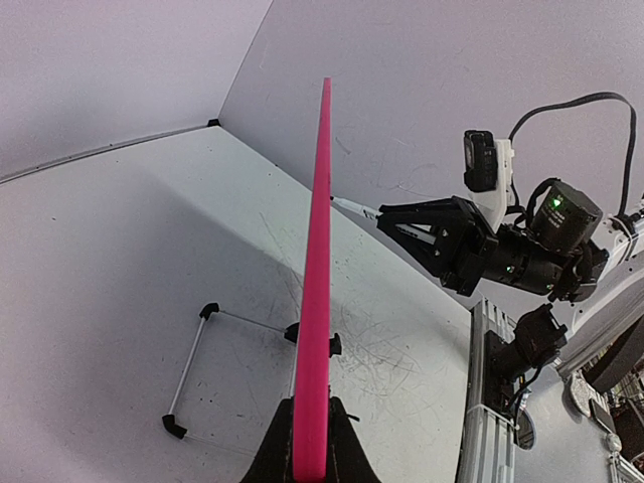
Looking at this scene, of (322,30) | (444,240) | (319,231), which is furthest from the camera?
(322,30)

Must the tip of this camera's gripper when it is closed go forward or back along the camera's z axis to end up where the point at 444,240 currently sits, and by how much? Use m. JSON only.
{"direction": "forward", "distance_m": 0.206}

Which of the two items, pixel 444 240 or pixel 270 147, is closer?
pixel 444 240

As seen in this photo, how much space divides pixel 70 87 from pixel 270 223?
388mm

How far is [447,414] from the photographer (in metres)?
0.42

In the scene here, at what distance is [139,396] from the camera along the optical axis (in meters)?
0.26

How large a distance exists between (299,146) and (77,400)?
62.5cm

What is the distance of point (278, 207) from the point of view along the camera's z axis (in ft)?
1.99

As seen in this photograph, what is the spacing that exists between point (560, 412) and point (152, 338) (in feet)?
2.55

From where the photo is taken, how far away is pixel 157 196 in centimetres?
47.5

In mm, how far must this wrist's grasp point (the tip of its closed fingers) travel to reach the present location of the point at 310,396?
34

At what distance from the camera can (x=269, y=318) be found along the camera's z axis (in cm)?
41.3

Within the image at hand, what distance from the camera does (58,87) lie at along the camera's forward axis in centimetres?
36.1

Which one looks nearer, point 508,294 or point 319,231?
point 319,231

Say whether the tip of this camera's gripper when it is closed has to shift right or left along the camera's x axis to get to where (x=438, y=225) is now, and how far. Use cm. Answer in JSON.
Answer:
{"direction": "right", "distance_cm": 11.5}

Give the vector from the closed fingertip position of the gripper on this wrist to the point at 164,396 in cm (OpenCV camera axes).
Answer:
(-14.0, 10.0, 18.3)

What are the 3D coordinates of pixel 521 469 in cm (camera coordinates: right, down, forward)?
(32.4, 36.4, 37.8)

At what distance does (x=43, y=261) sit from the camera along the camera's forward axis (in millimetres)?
302

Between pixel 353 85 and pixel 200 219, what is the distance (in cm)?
39.6

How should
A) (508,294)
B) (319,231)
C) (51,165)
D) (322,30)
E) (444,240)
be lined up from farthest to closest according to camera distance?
(508,294), (322,30), (51,165), (444,240), (319,231)

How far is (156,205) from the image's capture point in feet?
1.51

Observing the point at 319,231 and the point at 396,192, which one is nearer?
the point at 319,231

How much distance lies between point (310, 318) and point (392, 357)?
1.410ft

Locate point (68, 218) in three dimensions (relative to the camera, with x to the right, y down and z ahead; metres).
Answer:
(-0.311, -0.021, 0.360)

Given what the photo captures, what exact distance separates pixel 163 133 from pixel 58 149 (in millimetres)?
243

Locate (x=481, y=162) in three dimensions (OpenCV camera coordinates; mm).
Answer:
(146, -63, 269)

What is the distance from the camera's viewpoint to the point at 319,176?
13.4cm
